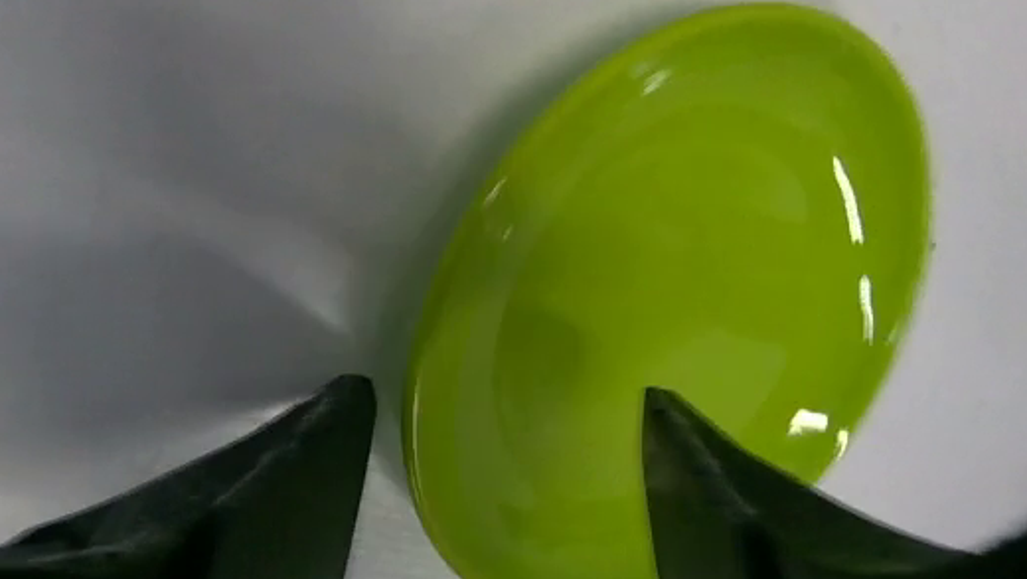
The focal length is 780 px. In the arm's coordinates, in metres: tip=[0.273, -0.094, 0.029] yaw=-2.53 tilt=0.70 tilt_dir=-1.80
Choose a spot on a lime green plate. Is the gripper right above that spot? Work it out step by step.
Lime green plate: at (674, 295)
Spot straight below the gripper: (474, 375)
Gap right in the image ~ 0.053 m
Gap up in the image ~ 0.006 m
Image right, in the arm's axes = (cos(yaw), sin(yaw)) = (cos(-2.53), sin(-2.53)) = (-0.819, -0.574)
Image up, in the arm's axes = (-sin(yaw), cos(yaw)) = (0.574, -0.819)
Move = gap right * image right + gap up * image up = 0.053 * (-0.819, -0.574) + 0.006 * (0.574, -0.819) = (-0.040, -0.035) m
Goal = tip + move = (0.273, -0.094) + (-0.040, -0.035) = (0.233, -0.129) m
Length of the move = sqrt((-0.040)**2 + (-0.035)**2) = 0.053 m
Lined up (within 0.02 m)? 0.053 >= 0.02, so no
